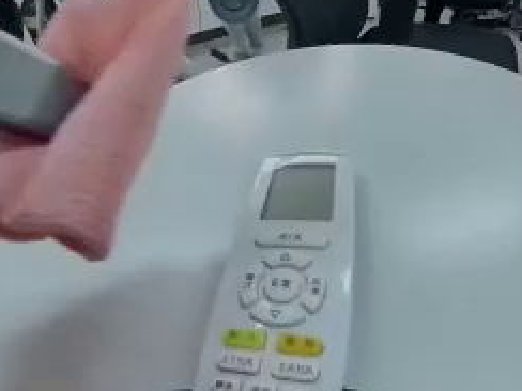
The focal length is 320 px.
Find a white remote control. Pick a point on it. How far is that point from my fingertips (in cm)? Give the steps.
Where the fingertips would meet: at (249, 389), depth ~ 10.7 cm
White remote control: at (274, 355), depth ~ 10.1 cm
Ahead = object depth - fingertip depth = 10.1 - 10.7 = -0.6 cm
Right of the fingertips ~ 0.9 cm
Down from the fingertips ~ -1.5 cm
Straight-line distance = sqrt(ahead**2 + right**2 + down**2) = sqrt((-0.6)**2 + 0.9**2 + (-1.5)**2) = 1.8 cm
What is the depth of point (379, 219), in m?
0.155
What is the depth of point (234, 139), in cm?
21.7
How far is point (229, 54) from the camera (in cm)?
202.7
